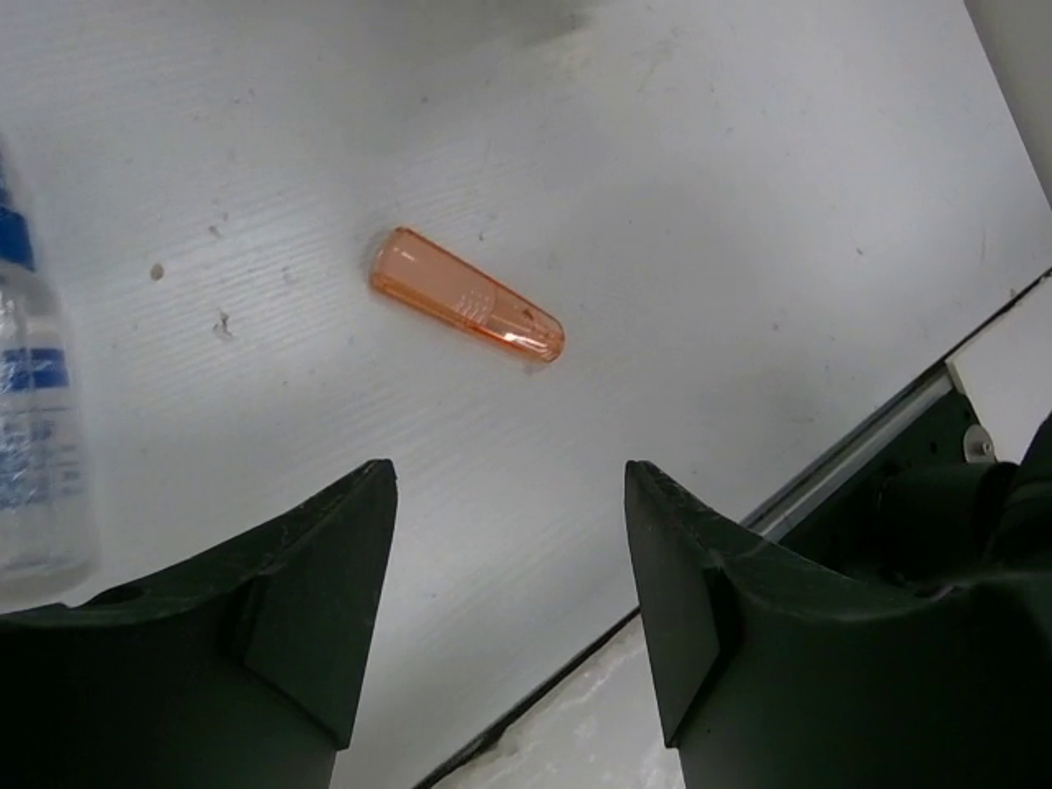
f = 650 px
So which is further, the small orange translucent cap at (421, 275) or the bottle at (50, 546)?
the small orange translucent cap

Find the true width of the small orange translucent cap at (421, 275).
2.4 cm

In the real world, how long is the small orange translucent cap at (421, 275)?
8.4 cm

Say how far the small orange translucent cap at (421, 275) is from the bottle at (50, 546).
14.8 cm

